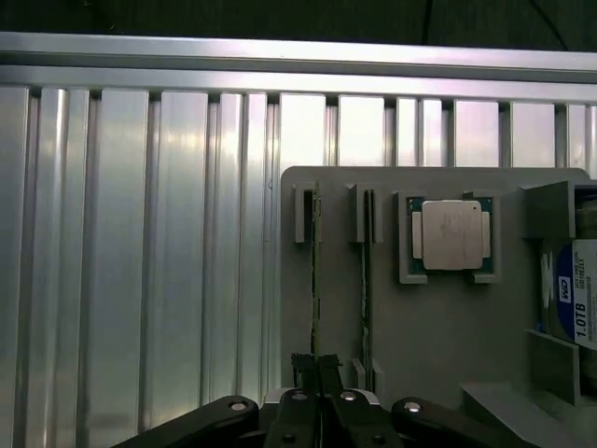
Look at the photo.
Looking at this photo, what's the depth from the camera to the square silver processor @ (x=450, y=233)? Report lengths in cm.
22.5 cm
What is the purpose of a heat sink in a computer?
A heat sink draws heat away from a component, such as the processor, and disperses it into the surrounding air.
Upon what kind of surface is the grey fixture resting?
A ridged, silver-coloured metal surface.
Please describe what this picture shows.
The picture shows a black gripper above a grey fixture that holds computer components, with a ridged metal surface beneath it.
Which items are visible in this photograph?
A grey fixture, a processor, two thin upright boards, a hard drive and a black gripper are visible on a ridged metal surface.
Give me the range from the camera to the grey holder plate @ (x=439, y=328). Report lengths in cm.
23.5 cm
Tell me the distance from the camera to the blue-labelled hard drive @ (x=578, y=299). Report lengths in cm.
20.3 cm
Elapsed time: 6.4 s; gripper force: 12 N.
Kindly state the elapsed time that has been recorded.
The recorded elapsed time is 6.4 seconds.
